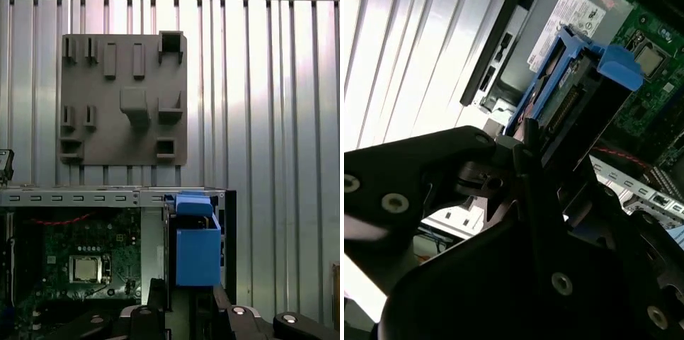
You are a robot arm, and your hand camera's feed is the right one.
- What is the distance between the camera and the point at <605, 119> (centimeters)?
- About 12.4cm.
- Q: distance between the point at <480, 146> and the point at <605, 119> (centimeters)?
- About 5.8cm.
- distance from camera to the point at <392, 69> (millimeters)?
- About 446mm.
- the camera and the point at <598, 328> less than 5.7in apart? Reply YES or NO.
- YES.
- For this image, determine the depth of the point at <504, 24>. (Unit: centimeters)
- About 24.6cm.
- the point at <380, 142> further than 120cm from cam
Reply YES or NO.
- NO.
